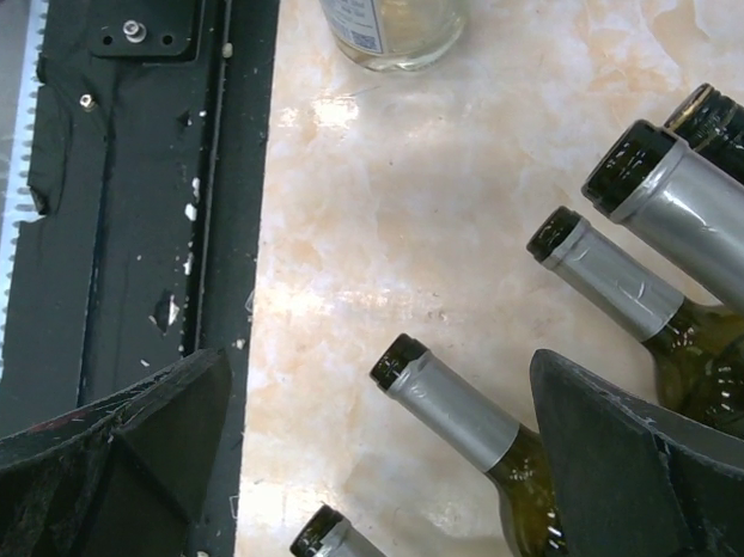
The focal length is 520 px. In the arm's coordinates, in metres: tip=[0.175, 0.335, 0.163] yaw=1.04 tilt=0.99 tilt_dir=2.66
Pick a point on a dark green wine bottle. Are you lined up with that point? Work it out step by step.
Dark green wine bottle: at (725, 371)
Spot straight below the gripper: (392, 358)
Offset right in the image: about 0.141 m
Offset up in the image: about -0.005 m
Image right, in the arm's axes = (cos(yaw), sin(yaw)) = (cos(1.04), sin(1.04)) = (0.506, 0.862)
Image up, in the arm's axes = (-sin(yaw), cos(yaw)) = (-0.862, 0.506)
Move = offset right * image right + offset up * image up = 0.141 * (0.506, 0.862) + (-0.005) * (-0.862, 0.506) = (0.076, 0.119) m
New position = tip + move = (0.175, 0.335) + (0.076, 0.119) = (0.251, 0.454) m
Distance to move = sqrt(0.076^2 + 0.119^2) = 0.141 m
Lined up (within 0.02 m)? 0.141 >= 0.02, so no
